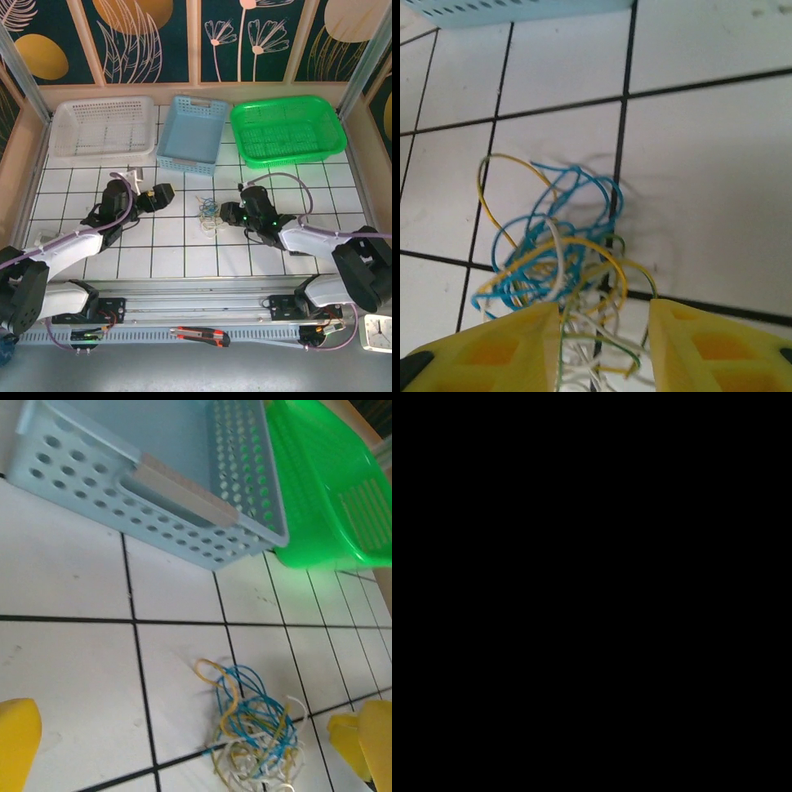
Of the blue basket near (139,510) and the spot at (274,723), nearest the camera position is the blue basket near (139,510).
The camera sees the spot at (278,541) at a depth of 256 mm.
The range from the camera to the spot at (211,538) is 265 mm.
The direct distance between the spot at (346,563) and the spot at (274,723) works out to 232 mm.
Between the blue basket near (139,510) and the spot at (265,694), the distance is 189 mm.
